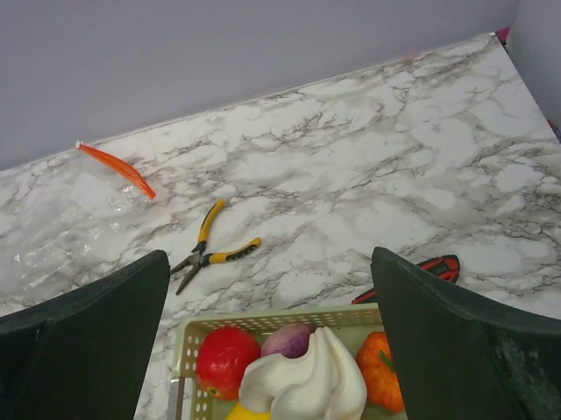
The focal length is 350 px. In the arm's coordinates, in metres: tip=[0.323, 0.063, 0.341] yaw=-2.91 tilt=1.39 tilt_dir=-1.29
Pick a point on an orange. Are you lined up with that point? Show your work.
Orange: pixel (383, 369)
Spot straight below the gripper: (339, 339)
Offset right in the picture: about 0.037 m
Offset up in the picture: about -0.025 m
Picture right, in the arm's axes = (cos(yaw), sin(yaw)) = (cos(-2.91), sin(-2.91)) = (-0.973, -0.230)
Picture up, in the arm's axes = (-sin(yaw), cos(yaw)) = (0.230, -0.973)
Move = offset right * picture right + offset up * picture up = 0.037 * (-0.973, -0.230) + (-0.025) * (0.230, -0.973) = (-0.042, 0.016) m
Target = tip + move = (0.323, 0.063) + (-0.042, 0.016) = (0.281, 0.079) m
Distance to move = sqrt((-0.042)^2 + 0.016^2) = 0.045 m
Lined up (within 0.02 m)? 0.045 >= 0.02, so no
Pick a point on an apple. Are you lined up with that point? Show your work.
Apple: pixel (223, 361)
Spot straight below the gripper: (339, 339)
Offset right in the picture: about -0.133 m
Offset up in the picture: about -0.014 m
Picture right, in the arm's axes = (cos(yaw), sin(yaw)) = (cos(-2.91), sin(-2.91)) = (-0.973, -0.230)
Picture up, in the arm's axes = (-sin(yaw), cos(yaw)) = (0.230, -0.973)
Move = offset right * picture right + offset up * picture up = -0.133 * (-0.973, -0.230) + (-0.014) * (0.230, -0.973) = (0.126, 0.044) m
Target = tip + move = (0.323, 0.063) + (0.126, 0.044) = (0.449, 0.107) m
Distance to move = sqrt(0.126^2 + 0.044^2) = 0.133 m
Lined up (within 0.02 m)? 0.133 >= 0.02, so no
